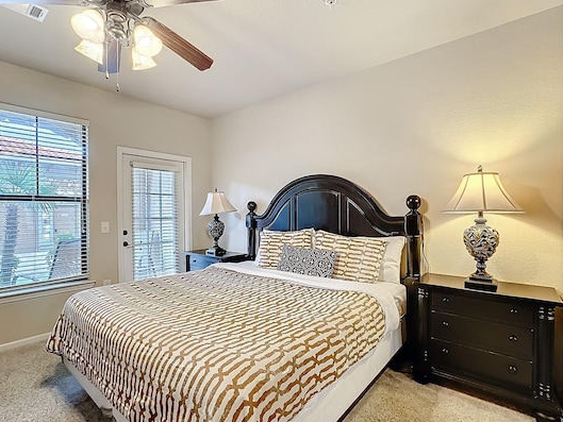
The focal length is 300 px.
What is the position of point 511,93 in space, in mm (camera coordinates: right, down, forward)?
(1763, -908, 2359)

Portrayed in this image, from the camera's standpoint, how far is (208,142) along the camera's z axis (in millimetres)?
4698

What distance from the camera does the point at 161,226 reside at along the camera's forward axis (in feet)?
13.7

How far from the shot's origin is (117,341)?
60.7 inches

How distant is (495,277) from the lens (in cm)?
240

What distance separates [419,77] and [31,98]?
3.81 meters

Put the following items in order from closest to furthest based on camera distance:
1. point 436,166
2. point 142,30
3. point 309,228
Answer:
1. point 142,30
2. point 436,166
3. point 309,228

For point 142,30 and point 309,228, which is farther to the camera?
point 309,228

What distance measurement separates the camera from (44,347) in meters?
2.94

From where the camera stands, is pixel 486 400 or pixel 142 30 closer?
pixel 142 30

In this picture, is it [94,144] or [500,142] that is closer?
[500,142]

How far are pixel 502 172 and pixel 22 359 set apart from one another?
435cm

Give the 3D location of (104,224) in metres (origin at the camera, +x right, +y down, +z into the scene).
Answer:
(-2.10, 0.16, 3.56)

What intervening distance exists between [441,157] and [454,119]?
33 centimetres

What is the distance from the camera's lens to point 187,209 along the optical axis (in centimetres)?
445

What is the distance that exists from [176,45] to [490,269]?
2.82 metres

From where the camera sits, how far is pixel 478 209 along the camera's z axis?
2137mm

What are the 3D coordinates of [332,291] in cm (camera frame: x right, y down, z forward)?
(37, 59, 224)

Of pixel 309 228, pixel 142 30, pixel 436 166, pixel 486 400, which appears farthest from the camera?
pixel 309 228

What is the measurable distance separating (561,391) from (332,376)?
148 cm

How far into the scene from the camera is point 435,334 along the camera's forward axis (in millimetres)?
2251

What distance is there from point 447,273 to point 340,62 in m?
2.19

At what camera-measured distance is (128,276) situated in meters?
3.79
